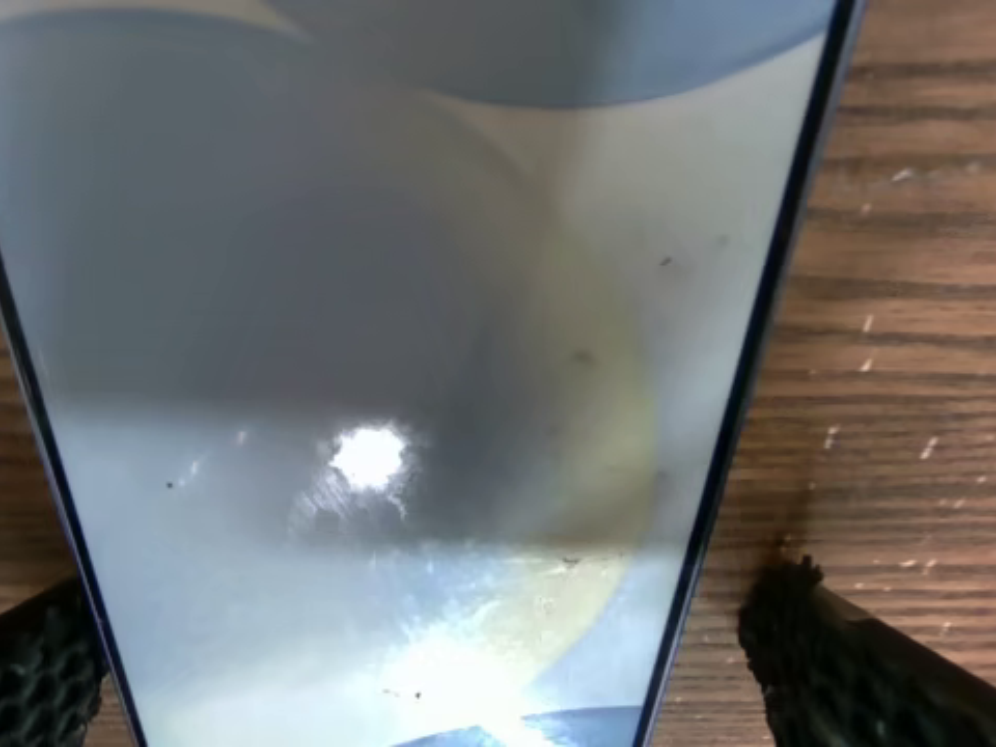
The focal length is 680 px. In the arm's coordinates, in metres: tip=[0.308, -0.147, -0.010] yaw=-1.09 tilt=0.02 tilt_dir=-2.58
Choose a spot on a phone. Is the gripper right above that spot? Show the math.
Phone: pixel (389, 229)
Going straight down, the gripper lands at: (403, 613)
Offset right in the image ~ -0.002 m
Offset up in the image ~ 0.056 m
Image right, in the arm's axes = (cos(yaw), sin(yaw)) = (cos(-1.09), sin(-1.09)) = (0.462, -0.887)
Image up, in the arm's axes = (-sin(yaw), cos(yaw)) = (0.887, 0.462)
Move = offset right * image right + offset up * image up = -0.002 * (0.462, -0.887) + 0.056 * (0.887, 0.462) = (0.049, 0.028) m
New position = tip + move = (0.308, -0.147) + (0.049, 0.028) = (0.357, -0.119) m
Length of the move = sqrt(0.049**2 + 0.028**2) = 0.056 m
Lined up (within 0.02 m)? 0.056 >= 0.02, so no
